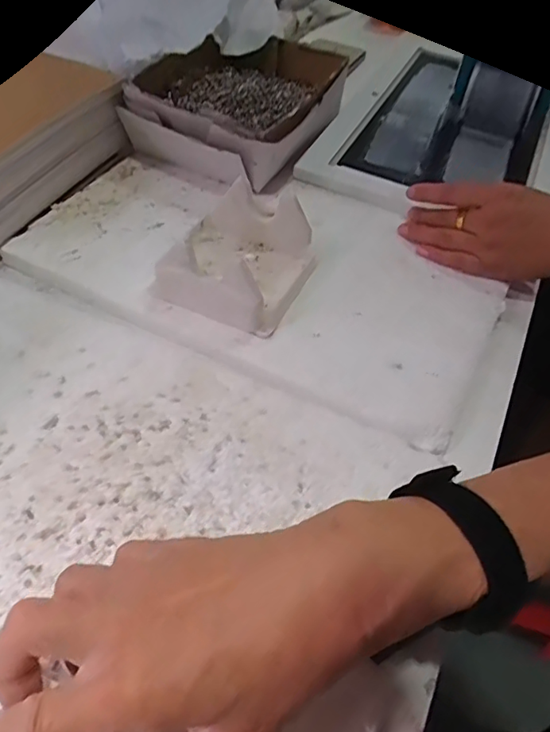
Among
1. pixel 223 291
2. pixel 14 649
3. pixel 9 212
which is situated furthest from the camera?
pixel 9 212

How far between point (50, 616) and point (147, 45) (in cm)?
59.5

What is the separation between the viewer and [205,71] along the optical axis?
0.621m

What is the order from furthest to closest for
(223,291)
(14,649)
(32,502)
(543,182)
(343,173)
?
(543,182), (343,173), (223,291), (32,502), (14,649)

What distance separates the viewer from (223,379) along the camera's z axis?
0.398 m

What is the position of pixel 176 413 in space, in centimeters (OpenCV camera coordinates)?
(-6.7, 3.2, 37.6)

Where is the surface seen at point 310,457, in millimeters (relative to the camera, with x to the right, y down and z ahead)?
(23, 60, 362)

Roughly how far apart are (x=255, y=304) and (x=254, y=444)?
4.21 inches

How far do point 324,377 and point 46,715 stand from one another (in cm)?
26.7

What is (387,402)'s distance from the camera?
399mm

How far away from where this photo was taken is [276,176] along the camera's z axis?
1.827 ft

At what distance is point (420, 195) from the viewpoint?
51.0 centimetres

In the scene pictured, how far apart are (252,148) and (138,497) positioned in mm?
332

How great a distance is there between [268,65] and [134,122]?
220 mm

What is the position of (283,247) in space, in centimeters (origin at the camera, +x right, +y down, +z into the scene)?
(0.7, -10.4, 48.4)

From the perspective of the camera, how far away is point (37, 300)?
0.447 meters

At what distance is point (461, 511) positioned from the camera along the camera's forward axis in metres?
0.248

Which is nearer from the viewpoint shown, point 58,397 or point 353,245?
point 58,397

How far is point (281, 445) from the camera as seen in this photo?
36.6 cm

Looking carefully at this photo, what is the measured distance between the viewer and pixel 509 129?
2.244ft

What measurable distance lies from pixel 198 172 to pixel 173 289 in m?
0.200

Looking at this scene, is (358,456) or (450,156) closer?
(358,456)

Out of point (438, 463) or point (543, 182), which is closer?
point (438, 463)
